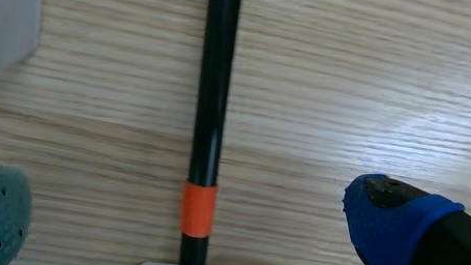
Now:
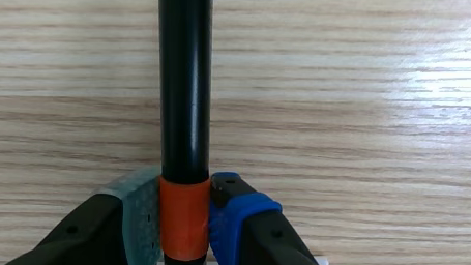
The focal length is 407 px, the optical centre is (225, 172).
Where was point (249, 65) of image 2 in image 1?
[264, 126]
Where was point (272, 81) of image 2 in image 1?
[277, 139]
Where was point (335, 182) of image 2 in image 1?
[304, 216]
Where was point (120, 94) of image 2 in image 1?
[170, 131]
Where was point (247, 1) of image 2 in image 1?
[272, 86]
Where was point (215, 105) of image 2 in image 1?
[237, 149]
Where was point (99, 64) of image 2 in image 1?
[162, 108]
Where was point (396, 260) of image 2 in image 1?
out of view
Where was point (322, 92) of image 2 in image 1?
[307, 152]
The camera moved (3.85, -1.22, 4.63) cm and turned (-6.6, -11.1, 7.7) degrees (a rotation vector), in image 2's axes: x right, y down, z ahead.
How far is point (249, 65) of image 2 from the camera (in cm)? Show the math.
Match in image 1: (264, 126)
Lens distortion: small
Corrected for the turn = (264, 126) rotated by (6.6, 11.1, -7.7) degrees = (337, 64)
Parallax in x = 337 − 249 = 88 px
Pixels from centre = 337 − 225 = 112 px
Depth = (focal length × move right − pixels from centre × move ahead) ÷ parallax = (407 × 3.85 − 112 × 4.63) ÷ 88 = (1566.95 − 518.56) ÷ 88 = 1048.39 ÷ 88 = 11.9 cm
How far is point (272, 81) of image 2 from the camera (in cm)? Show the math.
Match in image 1: (277, 139)
Lens distortion: small
Corrected for the turn = (277, 139) rotated by (6.6, 11.1, -7.7) degrees = (353, 76)
Parallax in x = 353 − 272 = 81 px
Pixels from centre = 353 − 225 = 128 px
Depth = (focal length × move right − pixels from centre × move ahead) ÷ parallax = (407 × 3.85 − 128 × 4.63) ÷ 81 = (1566.95 − 592.64) ÷ 81 = 974.31 ÷ 81 = 12.0 cm
